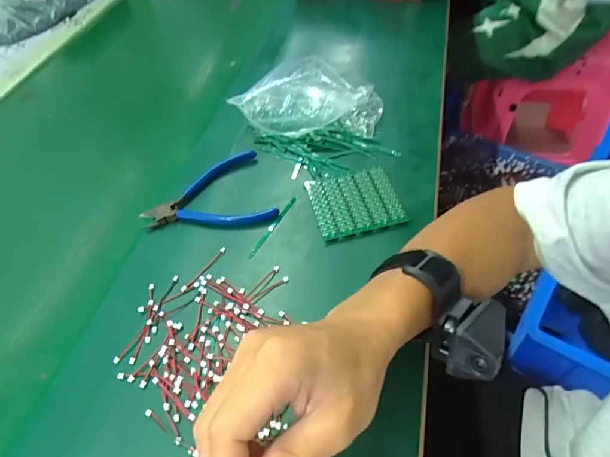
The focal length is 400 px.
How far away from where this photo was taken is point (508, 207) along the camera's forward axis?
35.2cm

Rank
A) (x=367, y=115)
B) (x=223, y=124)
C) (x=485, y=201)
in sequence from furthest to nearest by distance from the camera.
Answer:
1. (x=223, y=124)
2. (x=367, y=115)
3. (x=485, y=201)

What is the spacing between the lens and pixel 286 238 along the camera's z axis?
39.9 cm

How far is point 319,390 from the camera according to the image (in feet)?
0.630

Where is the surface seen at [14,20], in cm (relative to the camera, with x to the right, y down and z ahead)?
(-59.9, -43.0, 82.0)

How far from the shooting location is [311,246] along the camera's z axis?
0.394 m

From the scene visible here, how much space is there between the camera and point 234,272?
0.384 m

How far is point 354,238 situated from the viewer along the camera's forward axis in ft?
1.305

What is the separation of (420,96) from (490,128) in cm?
83.5

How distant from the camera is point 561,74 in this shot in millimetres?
1083

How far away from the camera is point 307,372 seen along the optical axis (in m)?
0.186

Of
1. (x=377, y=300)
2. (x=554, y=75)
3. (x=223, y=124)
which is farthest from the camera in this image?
(x=554, y=75)

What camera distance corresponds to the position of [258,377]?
7.05 inches

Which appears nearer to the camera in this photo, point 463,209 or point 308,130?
point 463,209

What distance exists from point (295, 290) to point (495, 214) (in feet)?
0.629

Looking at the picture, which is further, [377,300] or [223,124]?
[223,124]

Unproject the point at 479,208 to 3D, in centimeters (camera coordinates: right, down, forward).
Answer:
(15.6, -1.8, 35.5)

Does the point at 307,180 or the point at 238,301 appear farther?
the point at 307,180

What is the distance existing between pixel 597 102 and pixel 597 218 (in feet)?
3.384

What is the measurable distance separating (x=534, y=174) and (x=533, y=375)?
0.504 meters

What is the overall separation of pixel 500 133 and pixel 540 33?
306mm

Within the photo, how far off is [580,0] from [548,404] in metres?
0.956

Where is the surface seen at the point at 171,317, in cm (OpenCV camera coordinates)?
(-12.2, 8.1, 36.2)
